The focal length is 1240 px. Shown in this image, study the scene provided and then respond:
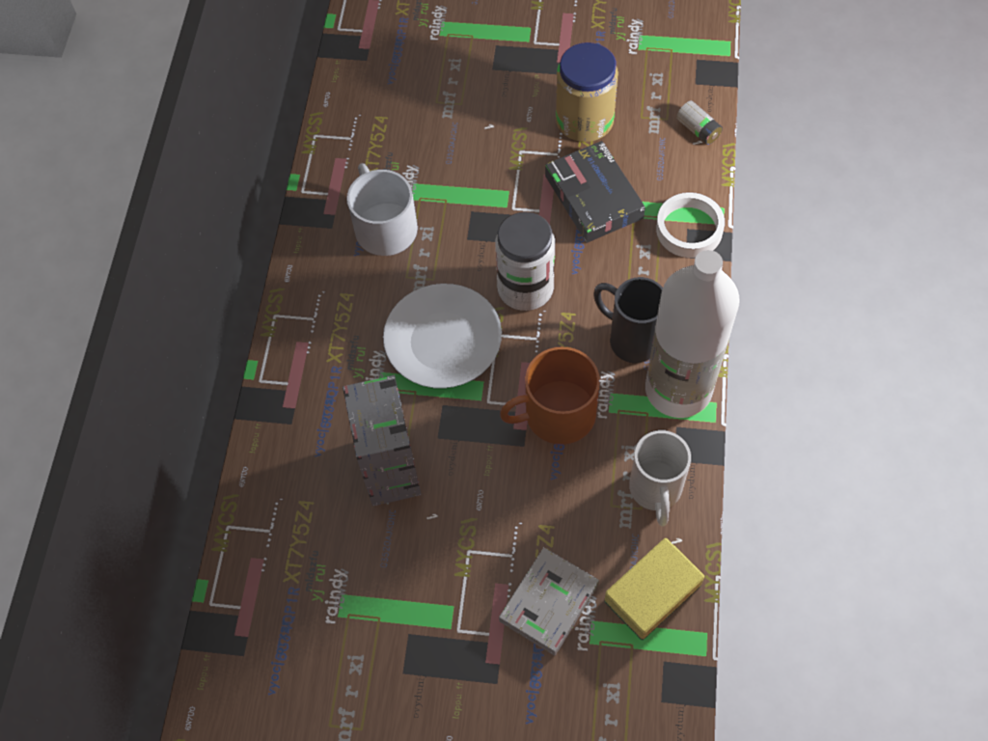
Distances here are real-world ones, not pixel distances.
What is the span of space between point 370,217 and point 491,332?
0.26 m

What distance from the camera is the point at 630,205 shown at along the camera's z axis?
1.72 meters

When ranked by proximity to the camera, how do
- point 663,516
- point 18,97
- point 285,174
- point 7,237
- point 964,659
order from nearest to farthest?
1. point 663,516
2. point 285,174
3. point 964,659
4. point 7,237
5. point 18,97

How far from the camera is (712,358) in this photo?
1469 mm

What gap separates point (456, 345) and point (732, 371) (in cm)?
92.1

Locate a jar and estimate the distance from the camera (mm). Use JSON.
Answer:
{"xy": [586, 92], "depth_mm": 1711}

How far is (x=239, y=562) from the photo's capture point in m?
1.54

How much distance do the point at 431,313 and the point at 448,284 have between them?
1.77 inches

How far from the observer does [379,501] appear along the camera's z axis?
5.098 ft

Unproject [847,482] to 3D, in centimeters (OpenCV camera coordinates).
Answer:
(65.8, 20.9, 231.1)

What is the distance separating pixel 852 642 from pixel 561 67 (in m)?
1.14

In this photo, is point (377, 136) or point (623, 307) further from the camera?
point (377, 136)

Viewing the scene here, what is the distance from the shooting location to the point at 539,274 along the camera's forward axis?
1604 mm

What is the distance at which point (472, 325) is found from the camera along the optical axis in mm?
1672

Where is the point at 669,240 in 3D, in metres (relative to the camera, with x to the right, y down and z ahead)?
(0.240, -0.178, 1.702)

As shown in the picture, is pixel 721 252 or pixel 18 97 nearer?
pixel 721 252

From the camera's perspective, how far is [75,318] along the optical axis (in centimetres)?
251.8

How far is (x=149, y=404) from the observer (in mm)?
1428
